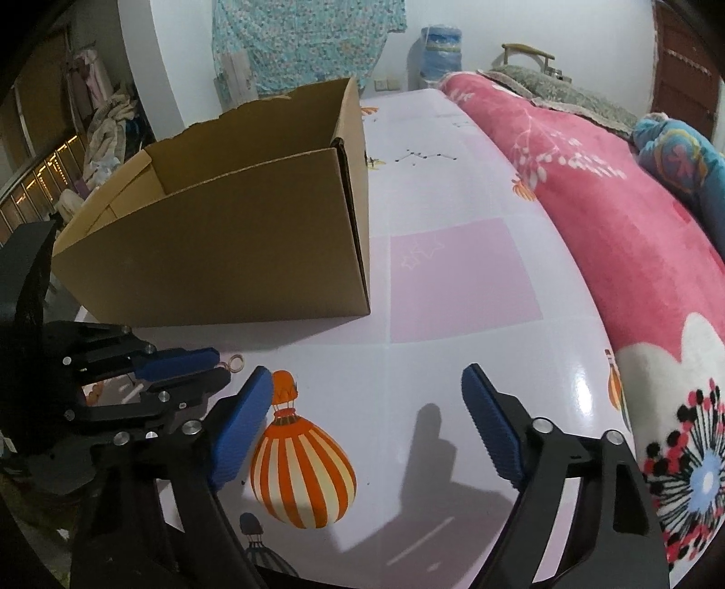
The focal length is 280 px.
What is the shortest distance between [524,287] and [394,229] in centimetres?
11.4

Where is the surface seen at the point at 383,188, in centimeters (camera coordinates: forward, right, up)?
(27.2, 1.4, 11.3)

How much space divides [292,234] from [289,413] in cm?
9.9

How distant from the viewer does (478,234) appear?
20.4 cm

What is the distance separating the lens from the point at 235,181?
96mm

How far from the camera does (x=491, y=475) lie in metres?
0.108

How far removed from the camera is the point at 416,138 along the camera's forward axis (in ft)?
1.128

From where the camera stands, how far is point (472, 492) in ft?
0.347

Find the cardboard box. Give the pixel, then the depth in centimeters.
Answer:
[236, 254], 13.1 centimeters

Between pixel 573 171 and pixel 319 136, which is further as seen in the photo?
pixel 319 136

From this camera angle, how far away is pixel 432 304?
0.583 ft

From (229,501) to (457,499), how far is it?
126 mm

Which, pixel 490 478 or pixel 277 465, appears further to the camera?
pixel 277 465

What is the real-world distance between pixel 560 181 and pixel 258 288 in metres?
0.289

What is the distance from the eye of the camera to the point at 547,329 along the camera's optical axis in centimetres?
14.5

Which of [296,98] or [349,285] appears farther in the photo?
[296,98]

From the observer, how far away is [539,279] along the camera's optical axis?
167 millimetres

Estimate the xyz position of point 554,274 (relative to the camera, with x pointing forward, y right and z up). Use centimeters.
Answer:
(16.7, 13.2, 1.7)
